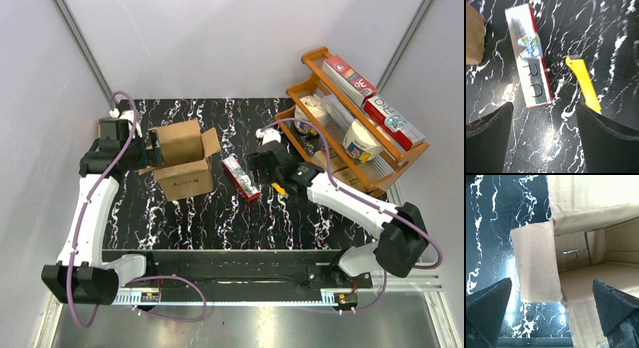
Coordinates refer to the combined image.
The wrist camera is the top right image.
Operator: If you want to line up with the red-edged carton @ 531,68, is it a left or a right move?
Options: left | right
Robot: left
Operator: What's the lateral misalignment of the yellow cutter @ 585,83 relative to the jaws?
Options: 8 centimeters left | 8 centimeters right
Robot: 8 centimeters right
Operator: How far must the end effector move forward until its tips are level with the red-edged carton @ 531,68?
Options: 11 centimeters | 1 centimeter | 2 centimeters | 5 centimeters
Robot: 11 centimeters
Operator: Determine if the end effector, advanced 5 centimeters along its pointing direction, would still be short of the yellow cutter @ 585,83.
Options: Yes | No
Robot: Yes
